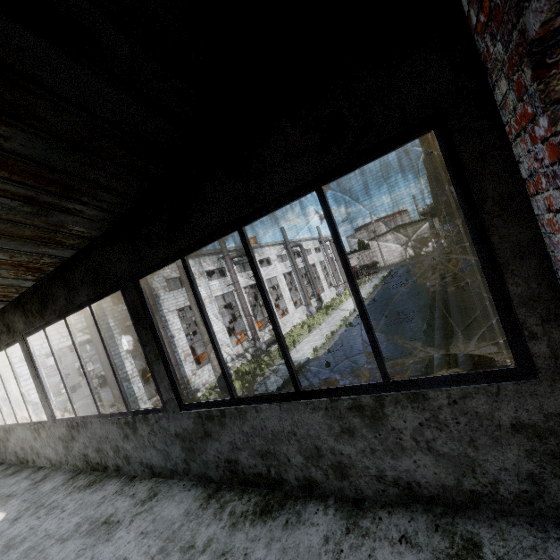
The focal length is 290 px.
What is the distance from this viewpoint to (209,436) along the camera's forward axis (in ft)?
9.43

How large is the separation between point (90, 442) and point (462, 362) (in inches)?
451

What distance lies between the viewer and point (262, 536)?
7.03 ft

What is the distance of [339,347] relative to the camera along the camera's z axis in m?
21.2

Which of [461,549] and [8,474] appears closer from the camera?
[461,549]

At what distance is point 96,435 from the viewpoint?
405 centimetres

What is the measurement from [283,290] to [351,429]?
3490 centimetres

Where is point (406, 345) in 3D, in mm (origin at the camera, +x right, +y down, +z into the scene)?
(7774, 3988, 17423)

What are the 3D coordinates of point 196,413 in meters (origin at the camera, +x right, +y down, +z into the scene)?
(-0.84, 1.36, 2.91)

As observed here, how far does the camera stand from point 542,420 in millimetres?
1534

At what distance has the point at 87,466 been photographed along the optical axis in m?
4.35

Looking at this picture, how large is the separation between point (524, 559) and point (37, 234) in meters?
4.47

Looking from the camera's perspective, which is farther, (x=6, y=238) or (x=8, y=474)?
(x=8, y=474)

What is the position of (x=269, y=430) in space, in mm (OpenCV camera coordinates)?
(-91, 1304, 2479)

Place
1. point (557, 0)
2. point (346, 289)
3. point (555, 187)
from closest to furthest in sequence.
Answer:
point (557, 0) → point (555, 187) → point (346, 289)

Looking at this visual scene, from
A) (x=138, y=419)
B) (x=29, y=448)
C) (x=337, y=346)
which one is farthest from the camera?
(x=337, y=346)

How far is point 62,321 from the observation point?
1614cm

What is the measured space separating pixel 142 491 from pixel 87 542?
606 mm

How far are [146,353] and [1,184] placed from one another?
1922 mm

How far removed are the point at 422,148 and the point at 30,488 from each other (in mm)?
10088

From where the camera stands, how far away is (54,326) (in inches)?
621

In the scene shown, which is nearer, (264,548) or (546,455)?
(546,455)

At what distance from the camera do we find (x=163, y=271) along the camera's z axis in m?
22.7
